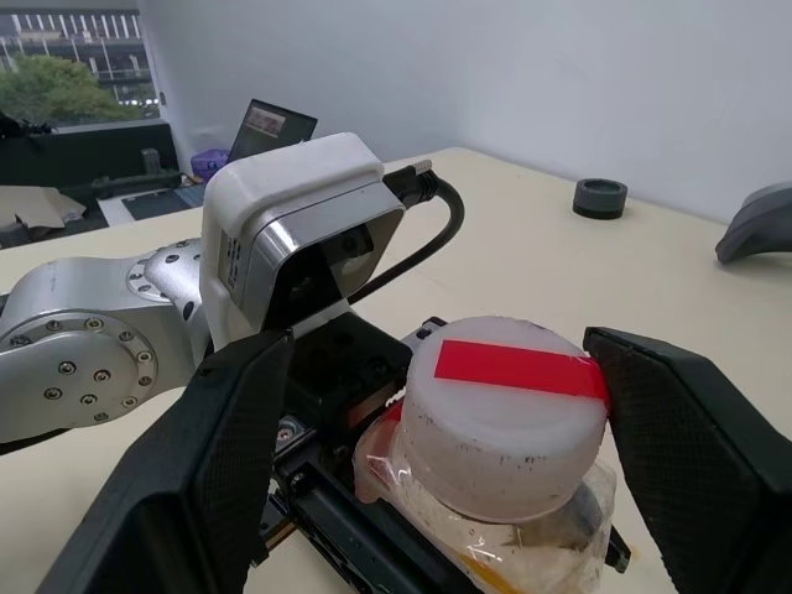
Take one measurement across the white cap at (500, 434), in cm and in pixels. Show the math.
Physical size ≈ 4.1 cm
Edges: (487, 520), (519, 321)
Size in the image = √((519 − 487)² + (520 − 321)²) = 202 px
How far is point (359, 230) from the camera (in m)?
0.12
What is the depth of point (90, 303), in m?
0.17
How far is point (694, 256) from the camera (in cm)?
49.7
